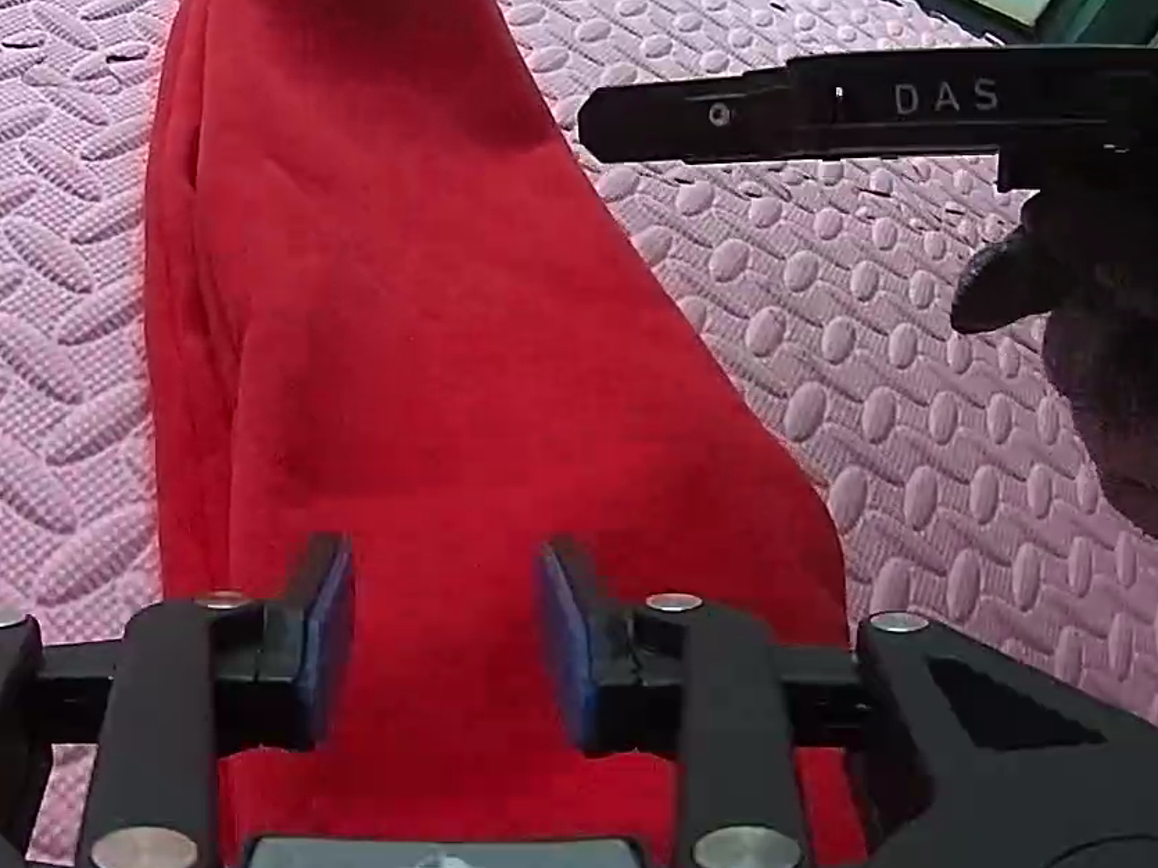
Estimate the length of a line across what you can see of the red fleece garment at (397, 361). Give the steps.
Actual size ≈ 14.8 cm
Endpoints: (151, 377), (700, 342)
Size in pixels = √((700 - 151)² + (377 - 342)²) = 550 px
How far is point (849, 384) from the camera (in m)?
0.36
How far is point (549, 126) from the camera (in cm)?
34.0
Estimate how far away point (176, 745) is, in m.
0.07
